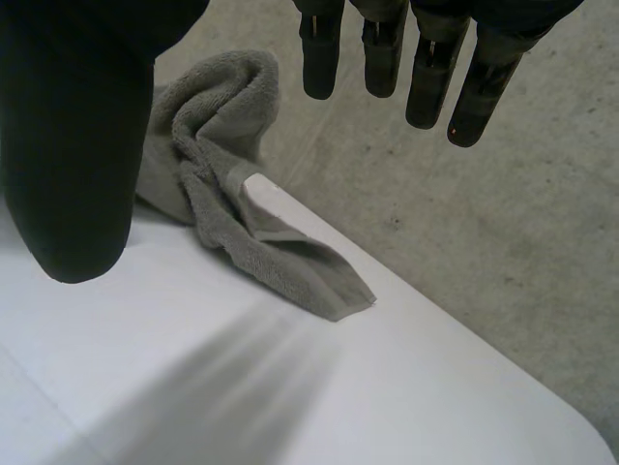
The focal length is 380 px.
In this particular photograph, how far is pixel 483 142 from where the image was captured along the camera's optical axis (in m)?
0.59

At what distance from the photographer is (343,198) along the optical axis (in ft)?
2.27

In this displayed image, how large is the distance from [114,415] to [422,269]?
1.789 feet

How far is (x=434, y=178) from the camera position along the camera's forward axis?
0.63 metres

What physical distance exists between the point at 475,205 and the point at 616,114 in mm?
216

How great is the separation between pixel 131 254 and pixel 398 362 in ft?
0.99

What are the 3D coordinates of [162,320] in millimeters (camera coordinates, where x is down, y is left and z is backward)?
(70, 110, -291)

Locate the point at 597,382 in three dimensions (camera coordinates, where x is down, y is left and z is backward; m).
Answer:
(0.236, -0.450, -0.584)

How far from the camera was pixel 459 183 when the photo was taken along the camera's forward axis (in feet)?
2.01

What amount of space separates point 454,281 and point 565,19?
412mm

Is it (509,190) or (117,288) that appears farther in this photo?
(509,190)

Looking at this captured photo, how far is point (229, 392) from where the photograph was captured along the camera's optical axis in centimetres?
26.6

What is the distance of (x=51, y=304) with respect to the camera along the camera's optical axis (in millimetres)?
252

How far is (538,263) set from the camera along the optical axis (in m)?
0.59

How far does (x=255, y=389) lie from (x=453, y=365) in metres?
0.32

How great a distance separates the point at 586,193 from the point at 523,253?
121 millimetres

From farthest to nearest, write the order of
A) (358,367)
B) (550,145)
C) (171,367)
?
(550,145) > (358,367) > (171,367)

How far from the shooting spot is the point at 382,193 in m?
0.67

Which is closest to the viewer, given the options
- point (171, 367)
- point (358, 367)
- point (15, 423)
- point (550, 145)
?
point (15, 423)

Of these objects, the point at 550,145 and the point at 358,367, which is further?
the point at 550,145

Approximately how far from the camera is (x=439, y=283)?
652 mm

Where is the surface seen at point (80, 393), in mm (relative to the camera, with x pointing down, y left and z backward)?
(92, 126, -212)

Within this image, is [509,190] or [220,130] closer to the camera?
[220,130]
